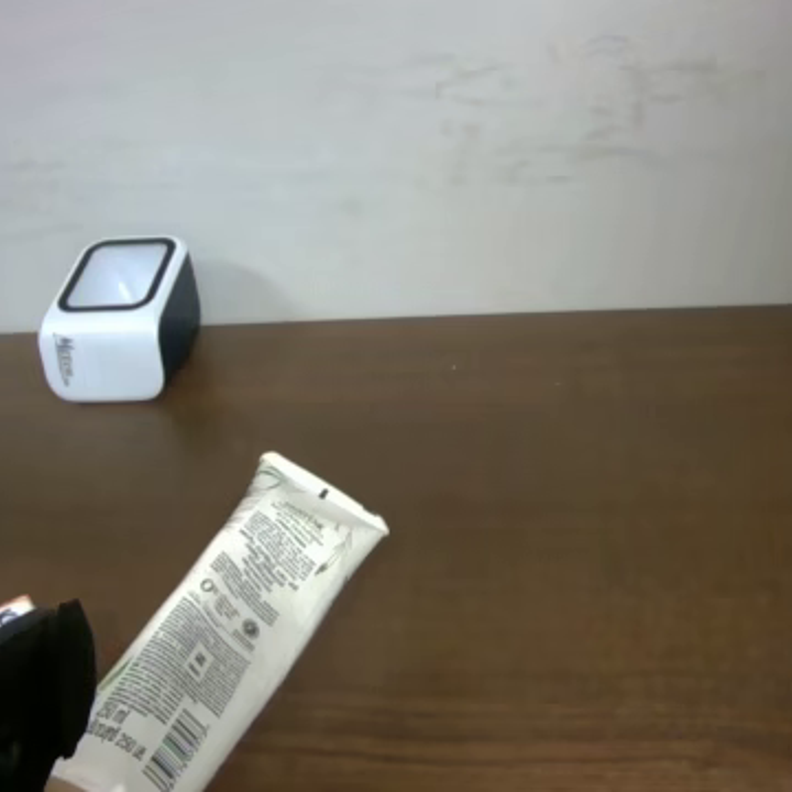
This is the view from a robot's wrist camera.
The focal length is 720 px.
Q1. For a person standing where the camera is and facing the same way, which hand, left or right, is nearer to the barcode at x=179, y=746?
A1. left

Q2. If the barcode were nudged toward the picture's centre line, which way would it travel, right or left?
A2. right

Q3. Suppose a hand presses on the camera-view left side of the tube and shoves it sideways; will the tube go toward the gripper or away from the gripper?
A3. toward the gripper

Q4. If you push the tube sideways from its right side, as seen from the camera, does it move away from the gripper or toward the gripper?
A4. away from the gripper

